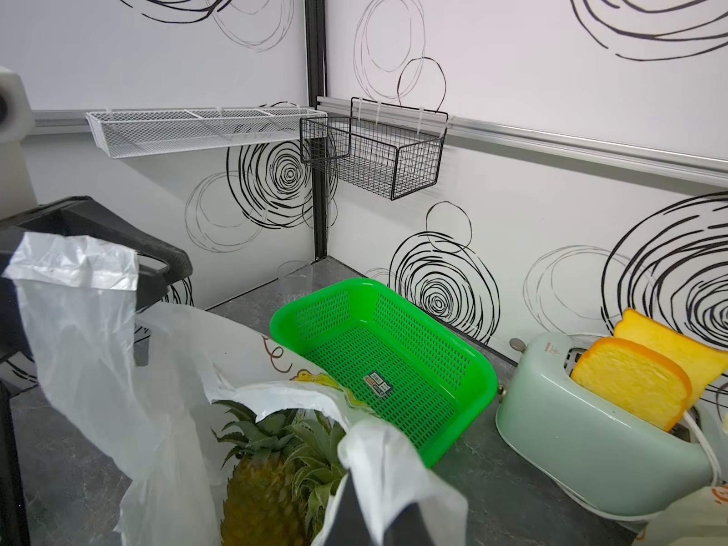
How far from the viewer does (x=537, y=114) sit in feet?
1.666

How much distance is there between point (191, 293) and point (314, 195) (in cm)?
41.6

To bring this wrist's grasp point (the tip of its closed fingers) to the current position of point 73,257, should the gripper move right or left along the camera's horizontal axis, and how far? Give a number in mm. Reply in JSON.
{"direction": "left", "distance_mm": 147}

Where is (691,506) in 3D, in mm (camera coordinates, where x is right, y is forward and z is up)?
(331, 295, -220)

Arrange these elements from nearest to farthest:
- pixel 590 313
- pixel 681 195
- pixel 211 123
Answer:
1. pixel 681 195
2. pixel 590 313
3. pixel 211 123

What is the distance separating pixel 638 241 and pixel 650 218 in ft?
0.124

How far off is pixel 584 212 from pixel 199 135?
711 mm

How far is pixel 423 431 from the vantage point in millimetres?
508

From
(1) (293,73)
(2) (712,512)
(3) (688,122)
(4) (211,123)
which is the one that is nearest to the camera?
(2) (712,512)

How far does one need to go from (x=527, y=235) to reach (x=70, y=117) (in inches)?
31.64

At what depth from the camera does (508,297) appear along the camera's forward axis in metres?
0.657

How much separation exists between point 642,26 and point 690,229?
0.273 meters

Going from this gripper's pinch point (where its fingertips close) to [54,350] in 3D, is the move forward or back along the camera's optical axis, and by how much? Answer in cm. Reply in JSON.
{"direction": "forward", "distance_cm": 6.9}

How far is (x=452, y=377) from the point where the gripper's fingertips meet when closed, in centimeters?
51.4

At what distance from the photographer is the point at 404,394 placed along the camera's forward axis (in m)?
0.567

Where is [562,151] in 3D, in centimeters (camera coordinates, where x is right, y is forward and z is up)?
(31.2, 46.5, 17.7)

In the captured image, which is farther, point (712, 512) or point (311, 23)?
point (311, 23)

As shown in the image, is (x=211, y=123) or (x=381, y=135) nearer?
(x=211, y=123)

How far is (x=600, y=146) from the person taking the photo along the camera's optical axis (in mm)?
434

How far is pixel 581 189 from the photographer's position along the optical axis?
503 mm

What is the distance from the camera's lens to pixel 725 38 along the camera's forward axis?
0.349 meters

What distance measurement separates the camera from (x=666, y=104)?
0.400 m

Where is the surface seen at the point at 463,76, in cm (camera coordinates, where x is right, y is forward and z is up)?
(19.1, 57.1, 34.8)

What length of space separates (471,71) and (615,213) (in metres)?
0.344

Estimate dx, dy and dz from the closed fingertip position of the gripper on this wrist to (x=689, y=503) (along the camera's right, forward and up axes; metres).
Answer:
(0.328, 0.202, -0.169)

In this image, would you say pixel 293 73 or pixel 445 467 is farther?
pixel 293 73

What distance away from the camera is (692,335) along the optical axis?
0.464 metres
